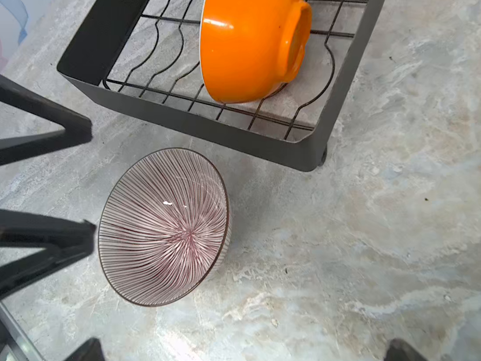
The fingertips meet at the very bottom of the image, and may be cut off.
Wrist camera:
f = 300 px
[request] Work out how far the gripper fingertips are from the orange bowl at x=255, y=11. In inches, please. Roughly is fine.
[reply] It measures 8 in.
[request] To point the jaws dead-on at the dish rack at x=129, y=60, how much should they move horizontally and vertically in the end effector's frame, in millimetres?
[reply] Move 161 mm to the left and 51 mm up.
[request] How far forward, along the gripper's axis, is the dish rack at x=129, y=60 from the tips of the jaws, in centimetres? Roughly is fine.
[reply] Around 36 cm to go.
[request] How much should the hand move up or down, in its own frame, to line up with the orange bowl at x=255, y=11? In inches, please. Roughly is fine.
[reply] Move the gripper 4 in up.
